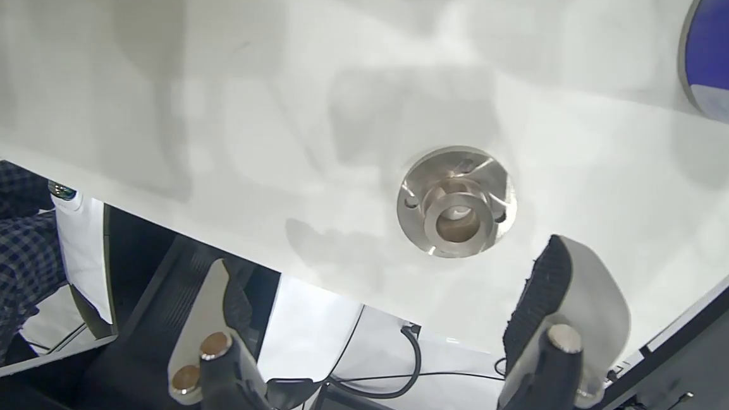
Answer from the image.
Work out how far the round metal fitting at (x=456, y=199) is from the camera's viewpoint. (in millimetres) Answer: 128 millimetres
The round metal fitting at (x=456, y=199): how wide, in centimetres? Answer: 5.6 centimetres
